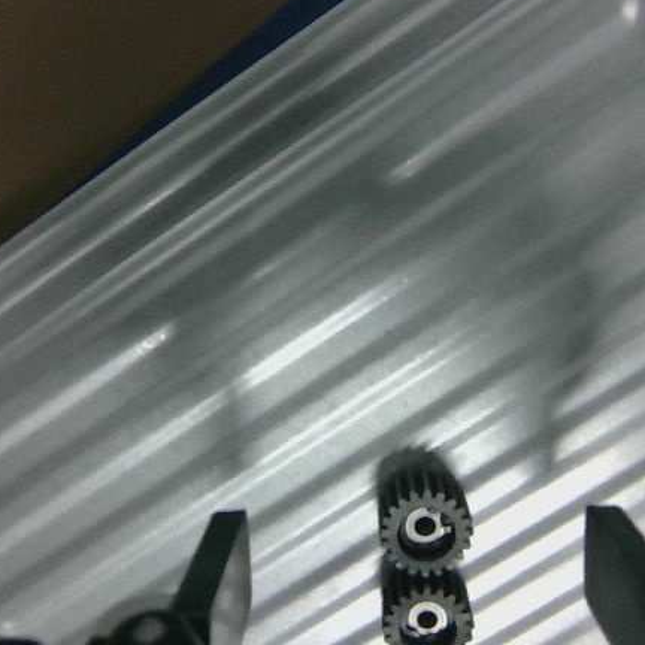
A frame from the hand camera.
Prompt: How much should the claw move across and up or down to aim at the small black bearing gear @ (424,511)? Reply in plain English.
Response: You'd go 3 millimetres right and 5 millimetres up.

